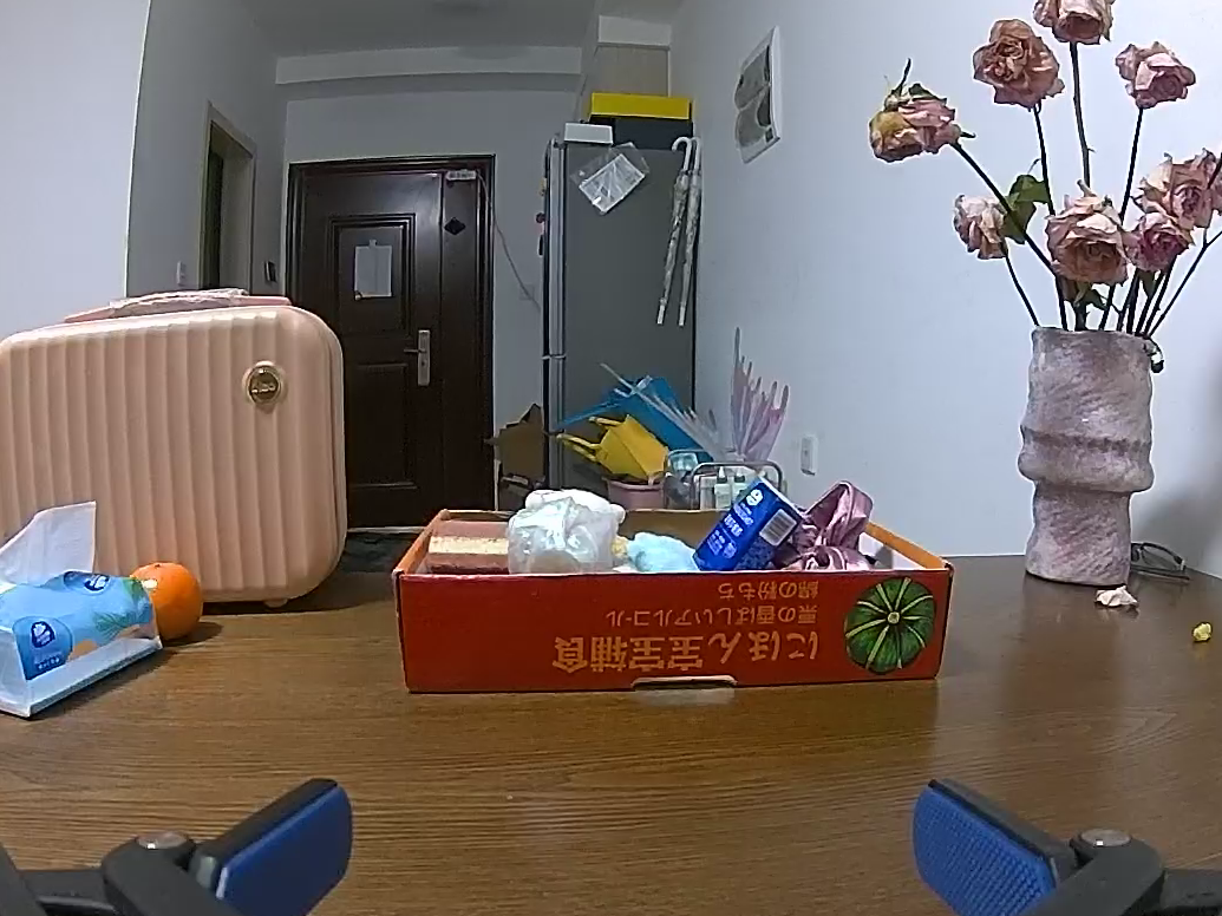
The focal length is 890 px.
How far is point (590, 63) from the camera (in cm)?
386.4
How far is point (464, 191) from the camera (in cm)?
464.0
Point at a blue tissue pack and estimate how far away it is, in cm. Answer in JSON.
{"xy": [33, 647], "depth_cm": 42.7}
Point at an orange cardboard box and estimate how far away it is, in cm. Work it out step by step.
Pixel: (747, 626)
Endpoints: (397, 602), (949, 602)
Span in the image = 949 − 397 = 552 px
Physical span ≈ 32.8 cm
Depth = focal length × physical span ÷ span in the image = 890 × 32.8 ÷ 552 = 52.9 cm
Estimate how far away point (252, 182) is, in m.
3.81
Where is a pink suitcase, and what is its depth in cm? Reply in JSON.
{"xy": [183, 412], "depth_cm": 60.9}
